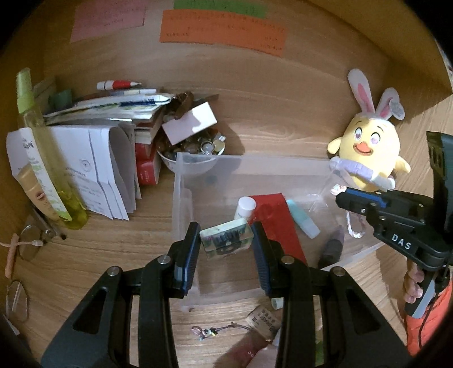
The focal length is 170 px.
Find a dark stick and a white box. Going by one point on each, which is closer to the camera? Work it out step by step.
Dark stick: at (331, 249), depth ≈ 18.1 cm
White box: at (190, 123), depth ≈ 22.8 cm
Depths: 18.1 < 22.8
Closer to the camera: dark stick
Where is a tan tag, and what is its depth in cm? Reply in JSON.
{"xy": [262, 323], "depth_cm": 12.8}
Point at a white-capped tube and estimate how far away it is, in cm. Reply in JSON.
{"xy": [243, 208], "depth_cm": 13.9}
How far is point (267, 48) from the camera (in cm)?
22.7
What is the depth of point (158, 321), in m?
0.040
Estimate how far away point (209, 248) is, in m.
0.110
